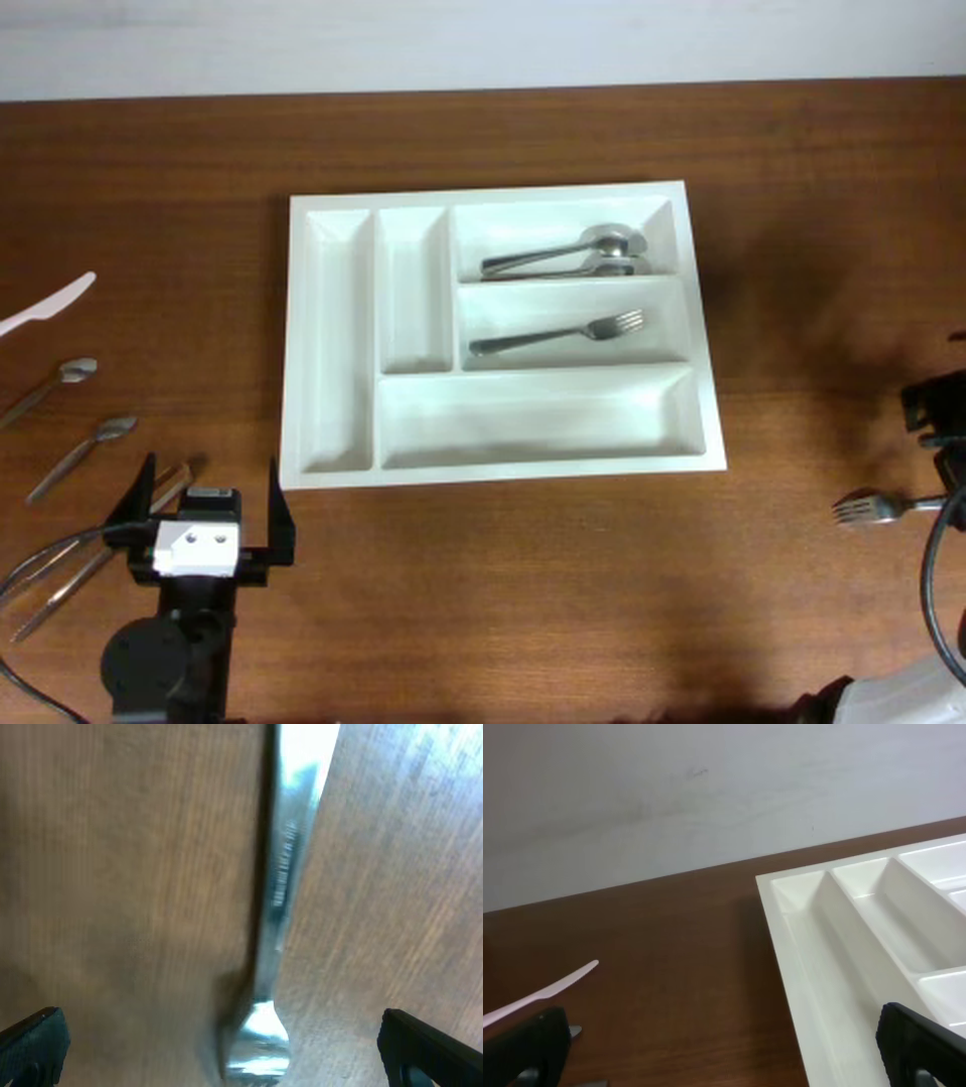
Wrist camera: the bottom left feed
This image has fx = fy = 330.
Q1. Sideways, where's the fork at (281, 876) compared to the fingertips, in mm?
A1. 22 mm to the right or so.

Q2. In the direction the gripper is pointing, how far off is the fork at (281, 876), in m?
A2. Close to 0.042 m.

